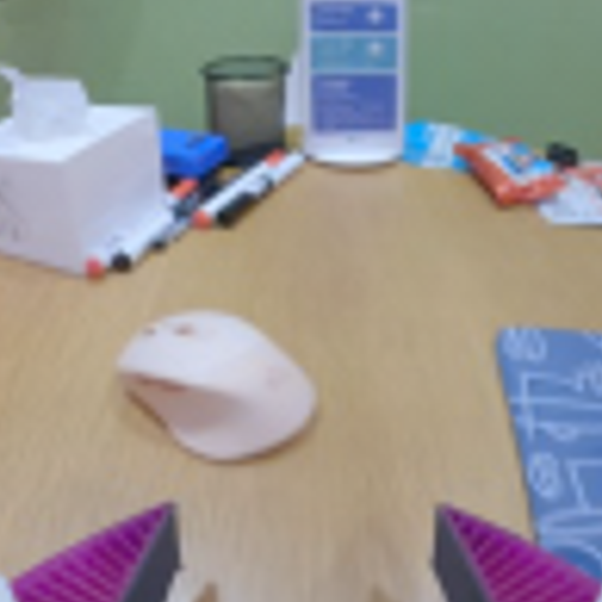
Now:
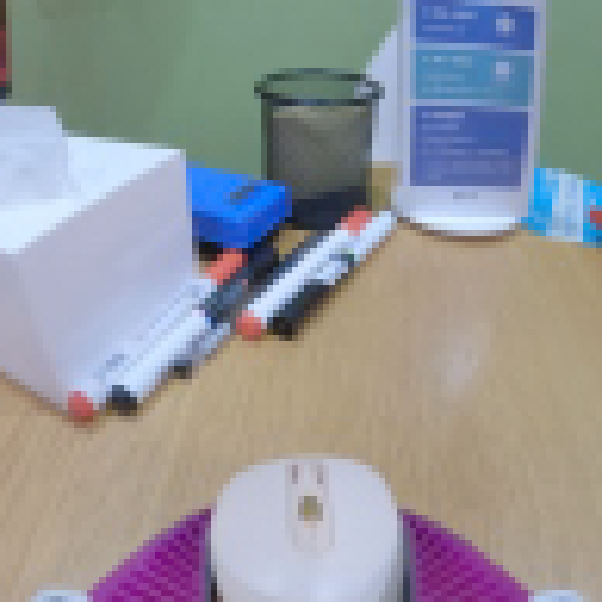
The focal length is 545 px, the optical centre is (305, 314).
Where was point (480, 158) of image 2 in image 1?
[363, 110]
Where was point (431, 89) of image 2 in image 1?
[324, 64]
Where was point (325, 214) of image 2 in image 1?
[252, 156]
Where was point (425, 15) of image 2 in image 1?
[318, 12]
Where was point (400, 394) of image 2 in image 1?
[301, 252]
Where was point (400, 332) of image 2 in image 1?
[303, 222]
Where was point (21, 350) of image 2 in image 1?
[54, 234]
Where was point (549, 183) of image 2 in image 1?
[429, 132]
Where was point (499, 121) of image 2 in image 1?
[375, 83]
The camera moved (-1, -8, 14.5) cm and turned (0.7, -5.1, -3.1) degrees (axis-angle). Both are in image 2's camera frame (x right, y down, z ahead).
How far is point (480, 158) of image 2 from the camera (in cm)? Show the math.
In image 1: (363, 110)
Lens distortion: too large to triangulate
Depth by eye ≈ 36.1 cm
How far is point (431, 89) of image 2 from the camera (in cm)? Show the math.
In image 1: (324, 64)
Lens distortion: too large to triangulate
Depth by eye ≈ 33.8 cm
